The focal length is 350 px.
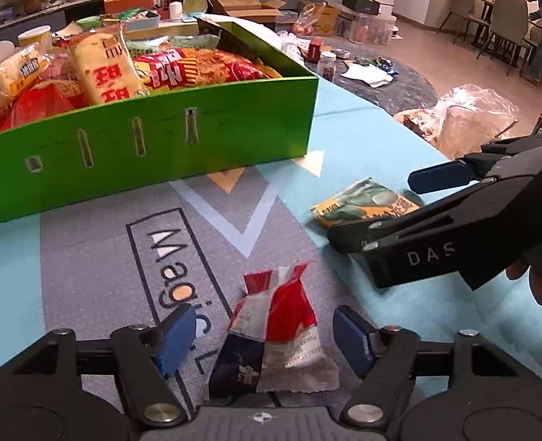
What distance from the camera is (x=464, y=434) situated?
0.048 meters

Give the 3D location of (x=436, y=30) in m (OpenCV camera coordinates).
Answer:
(2.196, -2.526, 3.721)

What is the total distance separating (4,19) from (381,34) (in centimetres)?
282.0

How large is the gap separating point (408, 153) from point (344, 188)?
98 millimetres

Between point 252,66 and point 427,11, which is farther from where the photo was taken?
point 427,11

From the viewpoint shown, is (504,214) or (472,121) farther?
(472,121)

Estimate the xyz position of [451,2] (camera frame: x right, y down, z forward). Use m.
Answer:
(2.278, -2.740, 3.277)

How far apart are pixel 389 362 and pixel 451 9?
4.822m

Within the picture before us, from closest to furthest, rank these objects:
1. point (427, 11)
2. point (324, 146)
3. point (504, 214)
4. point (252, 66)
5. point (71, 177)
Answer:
point (504, 214) < point (71, 177) < point (252, 66) < point (324, 146) < point (427, 11)

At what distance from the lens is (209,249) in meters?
0.204

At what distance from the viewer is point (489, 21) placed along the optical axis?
334.3cm

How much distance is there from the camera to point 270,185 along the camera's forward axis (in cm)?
25.1

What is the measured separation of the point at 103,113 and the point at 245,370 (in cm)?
16.7

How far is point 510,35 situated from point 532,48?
1.310 m

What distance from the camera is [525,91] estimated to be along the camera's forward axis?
2713 millimetres

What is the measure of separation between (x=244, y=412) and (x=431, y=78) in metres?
2.695

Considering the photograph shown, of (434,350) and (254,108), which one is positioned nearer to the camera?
(434,350)

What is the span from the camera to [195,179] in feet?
0.819

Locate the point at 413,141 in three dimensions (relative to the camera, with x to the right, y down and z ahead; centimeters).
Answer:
(14.5, -8.0, 32.6)

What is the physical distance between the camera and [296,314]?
133 mm

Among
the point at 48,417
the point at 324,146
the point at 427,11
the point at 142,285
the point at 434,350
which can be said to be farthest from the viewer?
the point at 427,11

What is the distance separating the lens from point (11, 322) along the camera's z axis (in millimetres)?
150

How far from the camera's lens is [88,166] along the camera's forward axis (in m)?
0.207
